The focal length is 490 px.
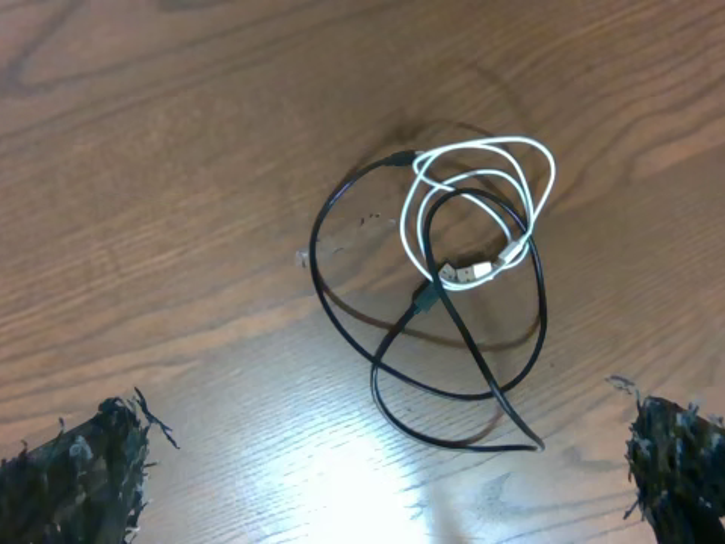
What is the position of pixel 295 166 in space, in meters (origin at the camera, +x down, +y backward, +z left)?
(-0.079, -0.372, 0.050)

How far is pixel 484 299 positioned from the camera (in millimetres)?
382

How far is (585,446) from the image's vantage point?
39.3 cm

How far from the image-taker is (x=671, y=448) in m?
0.081

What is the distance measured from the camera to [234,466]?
391 mm

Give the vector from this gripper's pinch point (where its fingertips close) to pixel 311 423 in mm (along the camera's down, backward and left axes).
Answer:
(85, -294, 42)

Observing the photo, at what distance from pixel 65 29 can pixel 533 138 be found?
0.358m

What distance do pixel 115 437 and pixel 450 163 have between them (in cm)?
32.6

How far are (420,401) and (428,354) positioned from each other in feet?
0.125

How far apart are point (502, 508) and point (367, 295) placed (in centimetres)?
20.8

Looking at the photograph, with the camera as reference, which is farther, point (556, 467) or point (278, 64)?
point (556, 467)

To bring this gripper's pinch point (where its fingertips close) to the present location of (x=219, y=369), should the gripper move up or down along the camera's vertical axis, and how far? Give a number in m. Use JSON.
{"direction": "down", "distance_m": 0.041}

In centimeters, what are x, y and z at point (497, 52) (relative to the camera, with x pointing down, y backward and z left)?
(-16.6, -36.6, -10.3)

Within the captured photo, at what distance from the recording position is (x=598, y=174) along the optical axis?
0.374m

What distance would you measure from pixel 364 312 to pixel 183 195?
0.163 m

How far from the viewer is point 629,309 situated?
383 millimetres

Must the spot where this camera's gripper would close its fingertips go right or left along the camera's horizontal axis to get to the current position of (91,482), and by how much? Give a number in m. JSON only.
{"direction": "left", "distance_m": 0.047}

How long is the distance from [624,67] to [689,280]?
0.575ft

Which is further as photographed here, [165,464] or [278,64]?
[165,464]

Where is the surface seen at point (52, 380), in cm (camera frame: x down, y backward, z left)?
(8.3, -38.3, 24.0)

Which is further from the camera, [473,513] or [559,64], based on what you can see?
[473,513]

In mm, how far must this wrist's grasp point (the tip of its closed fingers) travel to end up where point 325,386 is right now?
298

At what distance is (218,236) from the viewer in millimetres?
375

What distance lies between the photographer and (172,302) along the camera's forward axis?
379 mm

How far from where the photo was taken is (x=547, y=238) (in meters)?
0.378
